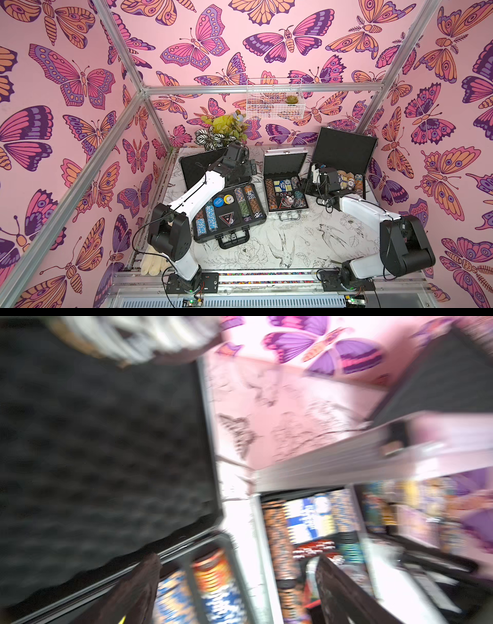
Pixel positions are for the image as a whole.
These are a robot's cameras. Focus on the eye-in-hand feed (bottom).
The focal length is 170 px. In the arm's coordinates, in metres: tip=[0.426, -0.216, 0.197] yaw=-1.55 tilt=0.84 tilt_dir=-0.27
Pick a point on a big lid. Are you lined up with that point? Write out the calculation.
Big lid: pixel (93, 449)
Spot straight below the gripper: (207, 544)
Offset right in the image ≈ -0.109 m
Offset up in the image ≈ 0.078 m
Image right, in the arm's axes = (cos(yaw), sin(yaw)) = (cos(-1.55), sin(-1.55)) = (0.021, -1.000)
Image up, in the arm's axes = (-sin(yaw), cos(yaw)) = (1.000, 0.021)
Move = offset right · image right + offset up · image up = -0.109 · (0.021, -1.000) + 0.078 · (1.000, 0.021) = (0.076, 0.111) m
New position = tip + move = (0.426, -0.216) + (0.076, 0.111) = (0.502, -0.105) m
Distance to move = √(0.076² + 0.111²) = 0.135 m
Lined up (within 0.02 m)? 0.135 ≥ 0.02, so no
